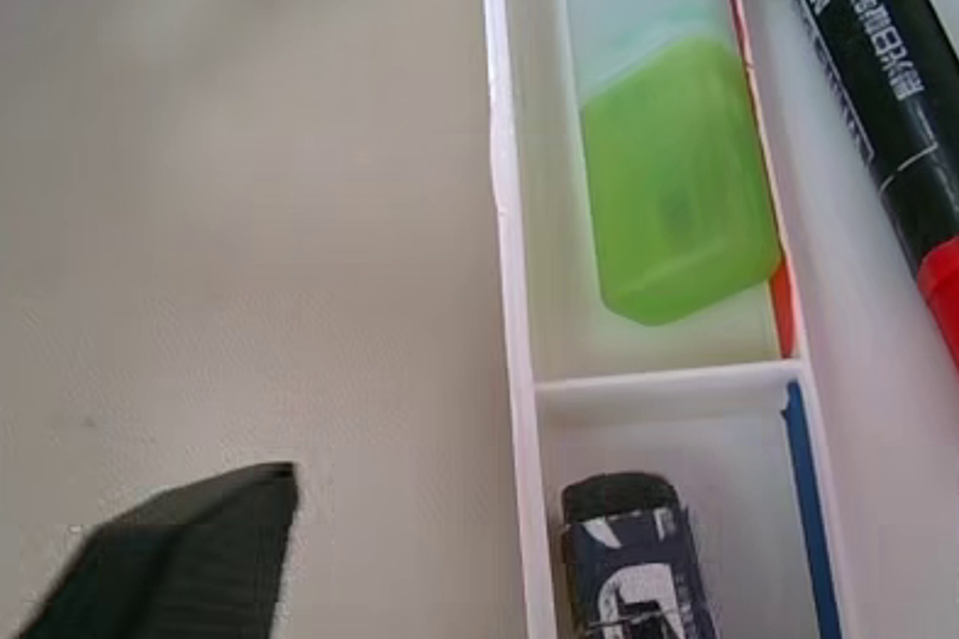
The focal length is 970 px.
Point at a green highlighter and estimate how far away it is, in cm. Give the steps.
Location: (672, 140)
Endpoints: (574, 77), (739, 57)
Size in pixels = √((739 − 574)² + (77 − 57)²) = 166 px
Physical size ≈ 2.7 cm
Depth = focal length × physical size / size in pixels = 970 × 2.7 / 166 = 15.8 cm
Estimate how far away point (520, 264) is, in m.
0.153
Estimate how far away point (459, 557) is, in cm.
14.1
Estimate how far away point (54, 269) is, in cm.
16.0
